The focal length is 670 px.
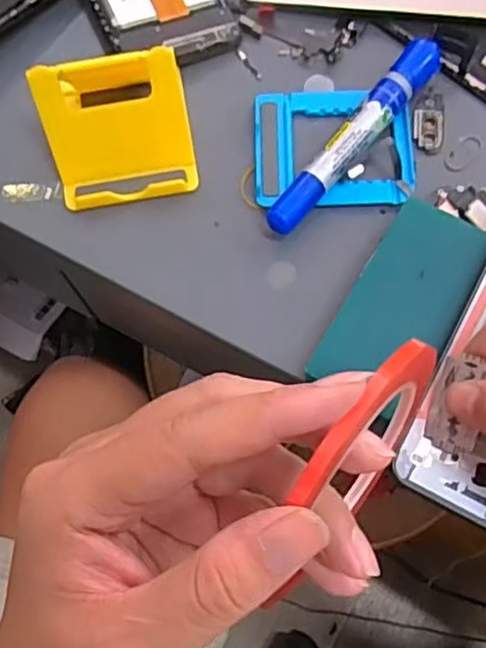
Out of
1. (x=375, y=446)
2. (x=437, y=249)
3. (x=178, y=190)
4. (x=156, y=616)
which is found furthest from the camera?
(x=178, y=190)

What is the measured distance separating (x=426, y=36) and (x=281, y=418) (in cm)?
27.0

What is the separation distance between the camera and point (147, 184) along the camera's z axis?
35.9 centimetres

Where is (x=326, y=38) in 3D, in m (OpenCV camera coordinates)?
(0.048, -0.163, 0.392)

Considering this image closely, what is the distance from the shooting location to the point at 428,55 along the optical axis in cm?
36.4

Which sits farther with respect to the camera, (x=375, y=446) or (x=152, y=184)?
(x=152, y=184)

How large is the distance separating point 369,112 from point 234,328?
131 mm

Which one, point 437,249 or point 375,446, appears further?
point 437,249

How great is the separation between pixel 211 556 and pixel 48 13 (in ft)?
1.119

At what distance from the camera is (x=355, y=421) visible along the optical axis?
19.6 cm

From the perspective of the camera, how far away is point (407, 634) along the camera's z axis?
3.046 ft

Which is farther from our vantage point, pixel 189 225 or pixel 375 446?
pixel 189 225

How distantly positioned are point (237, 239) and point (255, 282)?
0.026 m

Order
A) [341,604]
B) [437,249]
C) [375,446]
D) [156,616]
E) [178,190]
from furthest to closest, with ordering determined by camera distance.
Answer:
[341,604] > [178,190] > [437,249] > [375,446] > [156,616]

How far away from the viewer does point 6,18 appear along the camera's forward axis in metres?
0.391

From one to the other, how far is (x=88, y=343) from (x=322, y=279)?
54.7 cm

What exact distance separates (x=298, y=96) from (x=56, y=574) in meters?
0.282

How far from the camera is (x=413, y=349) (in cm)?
21.7

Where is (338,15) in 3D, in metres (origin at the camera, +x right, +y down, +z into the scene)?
(0.056, -0.178, 0.396)

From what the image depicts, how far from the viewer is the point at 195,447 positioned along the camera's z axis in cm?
19.3

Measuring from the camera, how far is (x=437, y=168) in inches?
14.19

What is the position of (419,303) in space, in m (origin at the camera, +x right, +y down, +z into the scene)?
(0.085, -0.010, 0.320)

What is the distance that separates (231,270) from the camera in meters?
0.351
